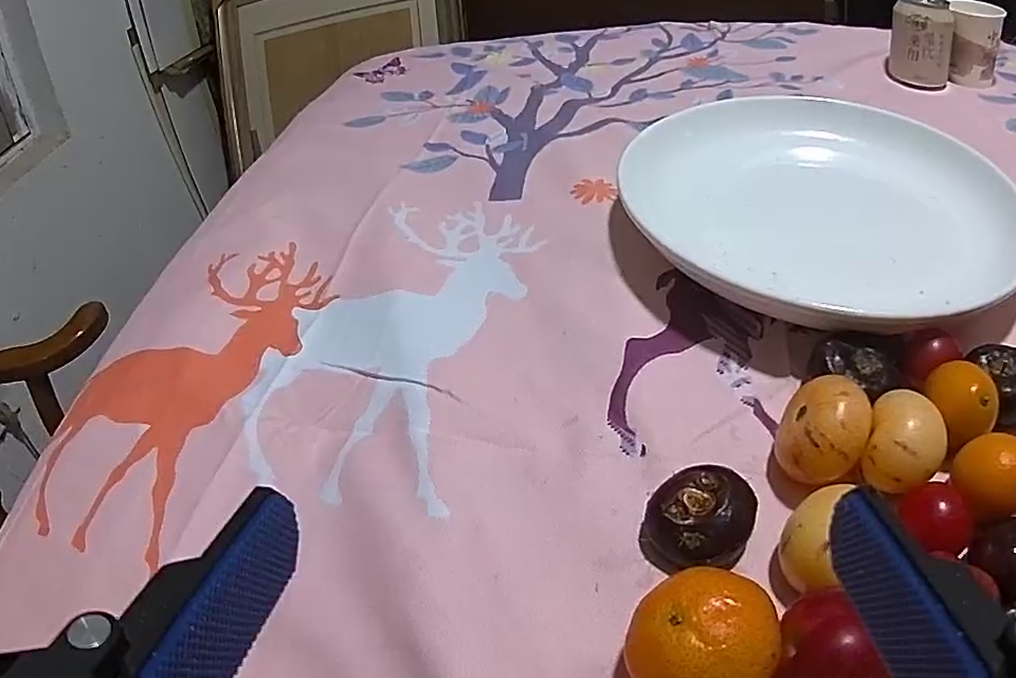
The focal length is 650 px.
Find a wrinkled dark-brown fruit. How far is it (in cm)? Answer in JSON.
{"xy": [697, 521], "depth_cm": 21.3}
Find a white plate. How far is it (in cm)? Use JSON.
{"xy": [815, 210], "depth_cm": 38.0}
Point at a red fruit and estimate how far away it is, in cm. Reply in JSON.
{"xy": [833, 670], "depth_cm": 15.4}
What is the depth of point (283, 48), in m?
1.381
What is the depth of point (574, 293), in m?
0.349
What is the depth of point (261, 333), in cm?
33.8
